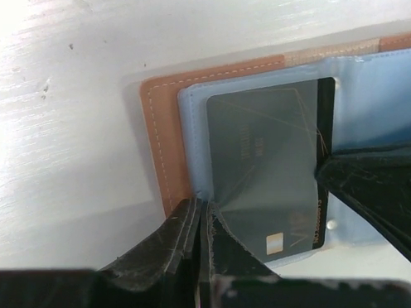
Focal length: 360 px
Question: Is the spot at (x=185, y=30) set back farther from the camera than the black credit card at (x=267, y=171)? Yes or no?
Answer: No.

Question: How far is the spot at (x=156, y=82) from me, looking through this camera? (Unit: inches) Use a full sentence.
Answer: The spot at (x=156, y=82) lies at roughly 5.4 inches from the camera.

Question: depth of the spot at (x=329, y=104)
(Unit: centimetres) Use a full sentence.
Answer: Along the camera's viewing axis, the spot at (x=329, y=104) is 15.7 centimetres out.

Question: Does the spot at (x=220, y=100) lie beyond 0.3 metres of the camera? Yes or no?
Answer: No.

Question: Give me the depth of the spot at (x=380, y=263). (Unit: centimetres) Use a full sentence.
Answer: The depth of the spot at (x=380, y=263) is 21.2 centimetres.

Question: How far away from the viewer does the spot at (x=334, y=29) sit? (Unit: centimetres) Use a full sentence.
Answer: From the lens, the spot at (x=334, y=29) is about 15.6 centimetres away.

